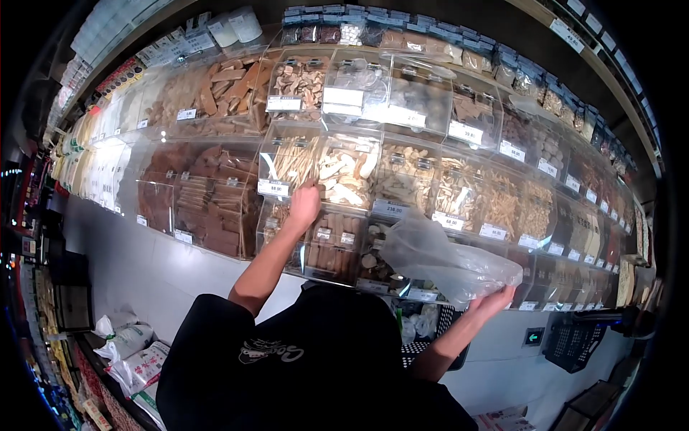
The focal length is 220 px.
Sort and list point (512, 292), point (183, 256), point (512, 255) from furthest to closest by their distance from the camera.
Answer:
point (183, 256) > point (512, 255) > point (512, 292)

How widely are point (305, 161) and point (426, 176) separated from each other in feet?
1.193

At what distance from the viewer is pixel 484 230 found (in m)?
0.542

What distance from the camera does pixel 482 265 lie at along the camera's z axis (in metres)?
0.354

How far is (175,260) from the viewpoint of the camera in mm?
1635

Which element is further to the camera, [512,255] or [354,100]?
[512,255]

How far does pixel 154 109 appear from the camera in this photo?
0.631 meters

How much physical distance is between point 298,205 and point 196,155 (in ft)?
1.744

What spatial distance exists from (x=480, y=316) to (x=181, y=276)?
87.06 inches

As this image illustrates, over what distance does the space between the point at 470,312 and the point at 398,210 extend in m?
0.323

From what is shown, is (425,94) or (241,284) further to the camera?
(425,94)

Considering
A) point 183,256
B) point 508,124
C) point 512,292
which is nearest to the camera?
point 512,292

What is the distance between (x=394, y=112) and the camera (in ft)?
1.638

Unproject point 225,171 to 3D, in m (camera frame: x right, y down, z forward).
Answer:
(-0.374, -0.193, 0.688)

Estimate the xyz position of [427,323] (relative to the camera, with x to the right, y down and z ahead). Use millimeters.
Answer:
(533, 541, 1081)

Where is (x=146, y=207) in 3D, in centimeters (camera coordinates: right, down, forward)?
(-80.8, -8.4, 69.9)

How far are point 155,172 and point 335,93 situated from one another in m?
0.779

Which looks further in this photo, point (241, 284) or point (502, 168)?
point (502, 168)

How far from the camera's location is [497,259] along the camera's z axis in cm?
32.5

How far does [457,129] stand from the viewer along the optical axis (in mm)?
470

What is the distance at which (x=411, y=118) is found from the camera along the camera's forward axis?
492 mm

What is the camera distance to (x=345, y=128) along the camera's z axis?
0.594 metres

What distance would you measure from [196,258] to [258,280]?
5.342ft
